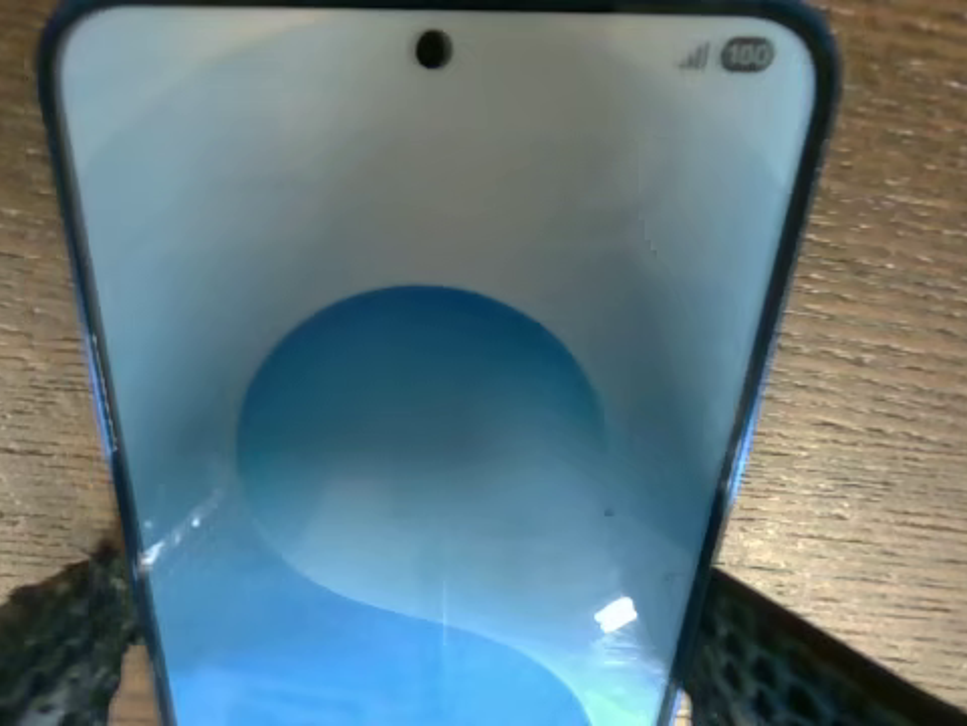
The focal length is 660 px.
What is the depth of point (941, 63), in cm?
6.9
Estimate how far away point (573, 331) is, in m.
0.07
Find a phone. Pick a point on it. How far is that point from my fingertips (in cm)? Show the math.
Where the fingertips would meet: pixel (405, 596), depth ~ 9.5 cm
Phone: pixel (436, 212), depth ~ 7.0 cm
Forward = object depth - fingertip depth = 7.0 - 9.5 = -2.5 cm
Right of the fingertips ~ 0.3 cm
Down from the fingertips ~ -5.0 cm
Distance = sqrt(forward**2 + right**2 + down**2) = sqrt((-2.5)**2 + 0.3**2 + (-5.0)**2) = 5.6 cm
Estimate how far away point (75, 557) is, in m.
0.10
